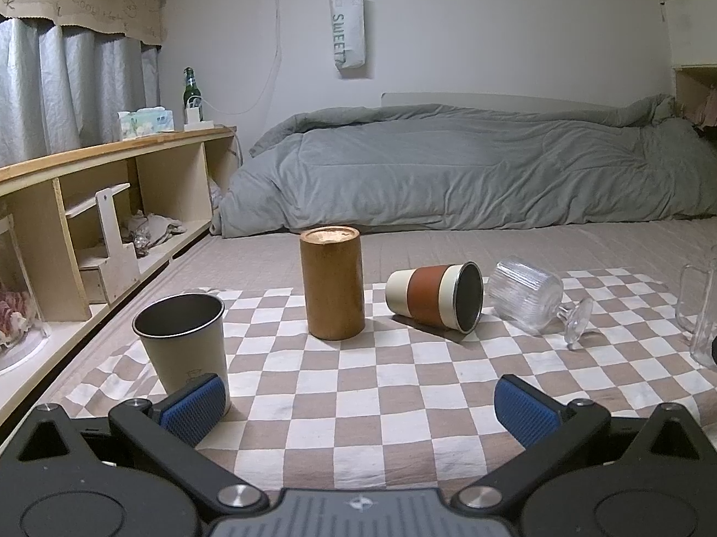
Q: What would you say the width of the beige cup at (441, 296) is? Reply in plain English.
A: About 0.071 m across.
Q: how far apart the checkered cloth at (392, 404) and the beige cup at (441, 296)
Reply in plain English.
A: Best guess: 0.142 m.
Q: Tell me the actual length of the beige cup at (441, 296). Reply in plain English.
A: Probably 0.118 m.
